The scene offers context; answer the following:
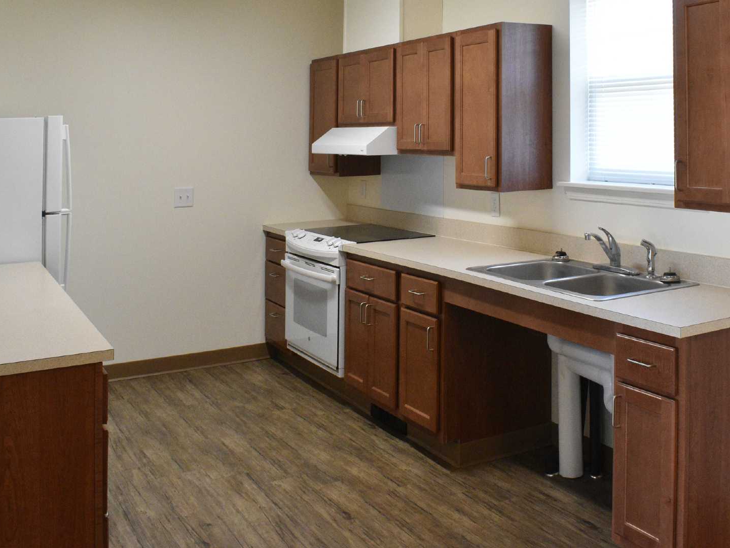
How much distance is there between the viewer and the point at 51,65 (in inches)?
168

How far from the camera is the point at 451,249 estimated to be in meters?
3.78

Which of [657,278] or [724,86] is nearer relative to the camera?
[724,86]

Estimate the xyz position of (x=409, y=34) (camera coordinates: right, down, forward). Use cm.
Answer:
(24, -131, 417)

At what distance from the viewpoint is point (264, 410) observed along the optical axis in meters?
4.16

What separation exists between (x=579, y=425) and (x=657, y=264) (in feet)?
2.49

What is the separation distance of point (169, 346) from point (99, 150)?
1.26 meters

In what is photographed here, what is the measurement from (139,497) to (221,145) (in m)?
2.41

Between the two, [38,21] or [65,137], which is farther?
[38,21]

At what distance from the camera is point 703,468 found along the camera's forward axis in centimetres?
226

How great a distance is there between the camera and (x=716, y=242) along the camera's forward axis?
9.08 ft

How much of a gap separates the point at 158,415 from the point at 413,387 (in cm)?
144

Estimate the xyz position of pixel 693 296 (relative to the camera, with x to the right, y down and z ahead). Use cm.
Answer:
(114, 8, 260)

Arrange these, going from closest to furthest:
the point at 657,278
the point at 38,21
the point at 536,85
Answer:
the point at 657,278 < the point at 536,85 < the point at 38,21

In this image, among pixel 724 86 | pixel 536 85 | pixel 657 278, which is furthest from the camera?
pixel 536 85

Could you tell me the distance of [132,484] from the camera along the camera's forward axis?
3.26 meters

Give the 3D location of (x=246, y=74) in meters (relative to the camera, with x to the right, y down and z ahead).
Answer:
(-0.75, -1.27, 4.86)

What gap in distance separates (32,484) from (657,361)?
5.82 ft

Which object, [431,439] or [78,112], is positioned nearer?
[431,439]

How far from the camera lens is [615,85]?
10.5ft

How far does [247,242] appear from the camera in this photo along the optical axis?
5.00 m

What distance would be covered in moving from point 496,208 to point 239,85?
1973mm

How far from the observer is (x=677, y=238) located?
2.91 meters
